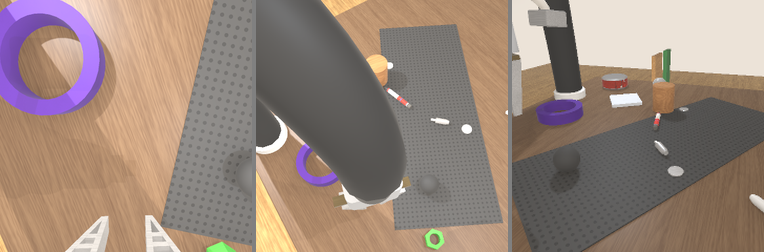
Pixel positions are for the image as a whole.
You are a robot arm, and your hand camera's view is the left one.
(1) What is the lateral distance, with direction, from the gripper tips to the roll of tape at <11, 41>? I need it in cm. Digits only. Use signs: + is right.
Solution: -11
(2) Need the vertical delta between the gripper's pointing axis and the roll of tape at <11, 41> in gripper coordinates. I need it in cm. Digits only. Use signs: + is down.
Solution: -14
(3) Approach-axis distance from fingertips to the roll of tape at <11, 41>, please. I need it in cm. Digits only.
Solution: 7
